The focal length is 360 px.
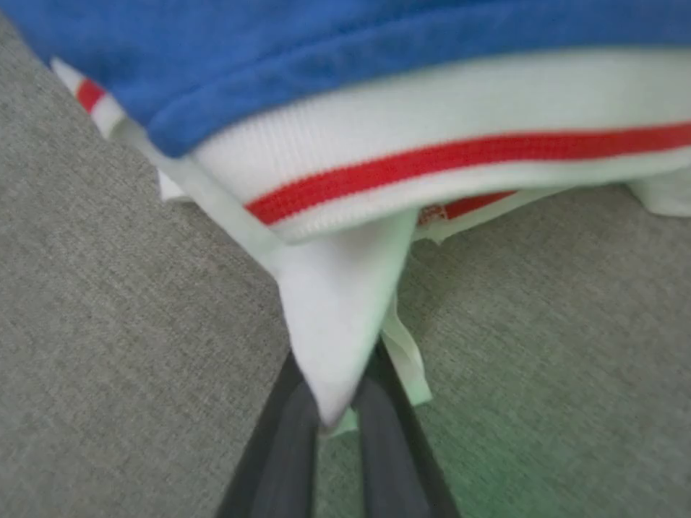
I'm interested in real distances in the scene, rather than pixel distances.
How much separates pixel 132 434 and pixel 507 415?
103 millimetres

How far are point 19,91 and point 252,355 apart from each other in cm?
11.4

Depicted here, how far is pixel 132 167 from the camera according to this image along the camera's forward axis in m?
0.10

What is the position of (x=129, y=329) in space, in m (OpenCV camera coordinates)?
(-0.061, 0.020, 0.099)

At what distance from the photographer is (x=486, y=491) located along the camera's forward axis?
3.74 inches

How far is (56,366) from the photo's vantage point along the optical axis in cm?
9.8

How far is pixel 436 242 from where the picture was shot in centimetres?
10.5

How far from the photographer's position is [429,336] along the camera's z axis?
0.10 m

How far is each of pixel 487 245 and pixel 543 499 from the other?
71 millimetres

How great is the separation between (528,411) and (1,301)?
0.510ft

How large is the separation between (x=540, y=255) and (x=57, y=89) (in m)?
0.16

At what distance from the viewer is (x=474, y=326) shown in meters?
0.10

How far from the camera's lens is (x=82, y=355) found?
0.322ft

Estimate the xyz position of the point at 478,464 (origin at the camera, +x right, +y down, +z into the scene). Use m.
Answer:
(0.035, 0.055, 0.096)

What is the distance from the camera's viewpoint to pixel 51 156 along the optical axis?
0.10 metres

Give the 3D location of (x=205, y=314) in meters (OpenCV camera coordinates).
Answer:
(-0.039, 0.016, 0.099)

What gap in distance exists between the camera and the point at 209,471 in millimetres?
94

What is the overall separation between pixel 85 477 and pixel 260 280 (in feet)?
0.24
